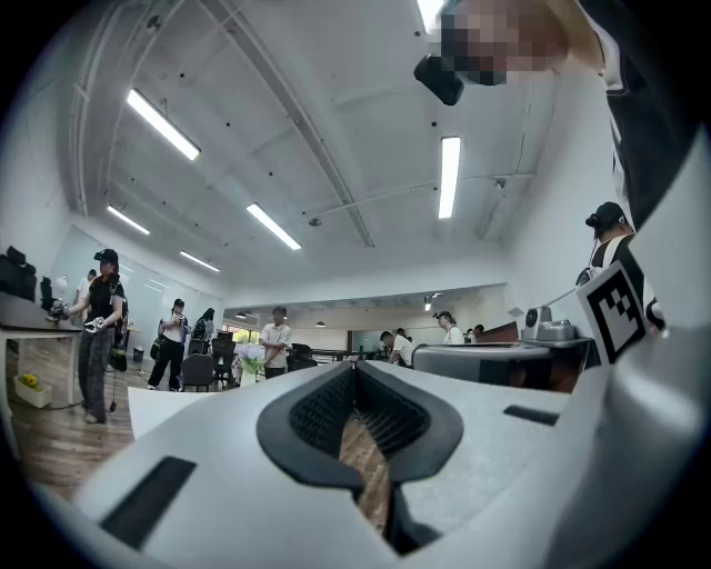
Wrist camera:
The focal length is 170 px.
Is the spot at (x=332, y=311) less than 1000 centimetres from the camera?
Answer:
yep
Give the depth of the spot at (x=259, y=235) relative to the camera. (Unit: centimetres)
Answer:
400.6
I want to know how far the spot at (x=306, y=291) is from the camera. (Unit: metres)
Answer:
4.256
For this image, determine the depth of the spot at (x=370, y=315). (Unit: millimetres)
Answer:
5678
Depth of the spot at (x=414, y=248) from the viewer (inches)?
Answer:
142.3
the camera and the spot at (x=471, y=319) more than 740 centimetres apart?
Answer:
nope
